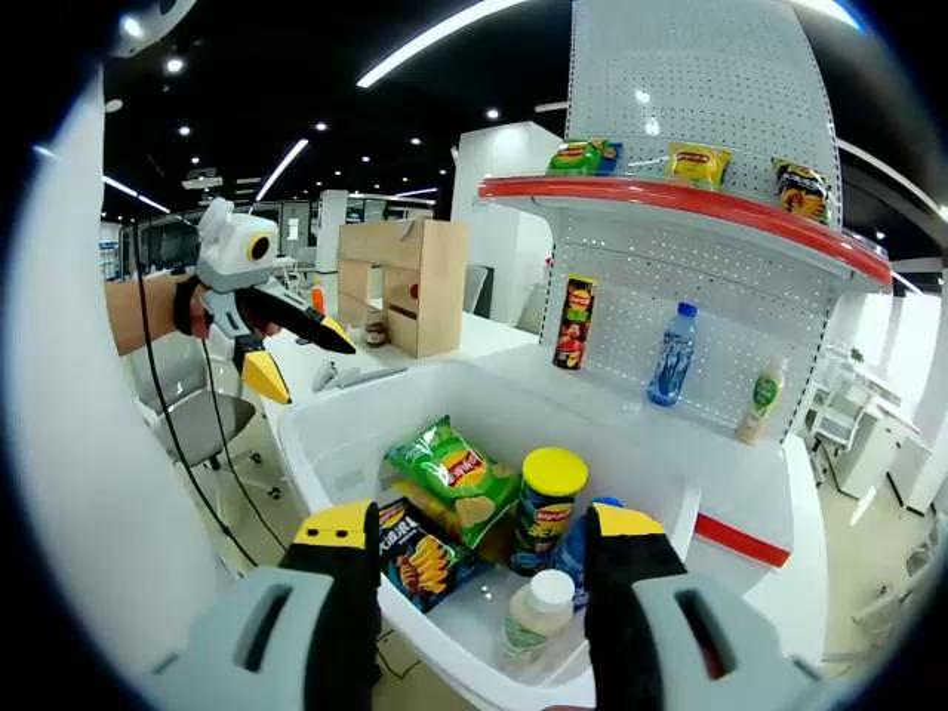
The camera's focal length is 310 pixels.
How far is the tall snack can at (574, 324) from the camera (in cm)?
68.5
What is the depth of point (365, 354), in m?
1.059
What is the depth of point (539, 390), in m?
0.588
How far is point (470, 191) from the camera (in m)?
3.264
